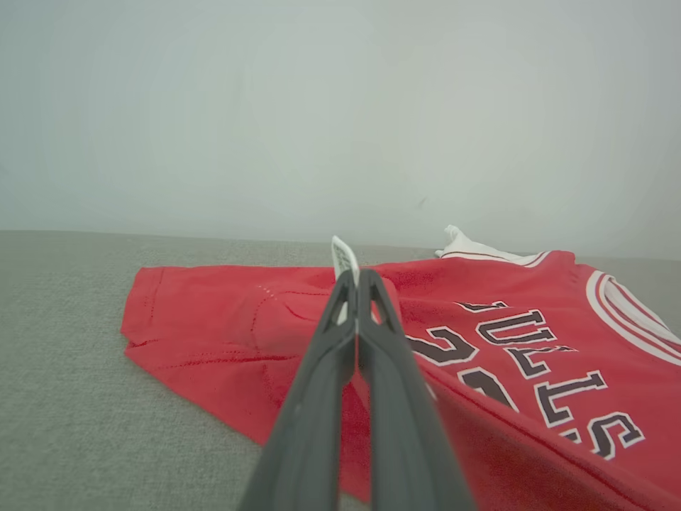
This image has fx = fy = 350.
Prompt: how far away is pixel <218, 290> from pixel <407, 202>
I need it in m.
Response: 0.355 meters

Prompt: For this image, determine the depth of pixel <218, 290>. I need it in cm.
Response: 26.2 centimeters

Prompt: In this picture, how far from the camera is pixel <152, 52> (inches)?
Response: 16.2 inches

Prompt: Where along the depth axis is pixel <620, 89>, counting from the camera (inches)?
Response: 19.2 inches

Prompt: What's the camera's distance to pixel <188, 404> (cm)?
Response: 18.4 centimeters

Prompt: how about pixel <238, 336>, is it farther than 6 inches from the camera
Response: Yes

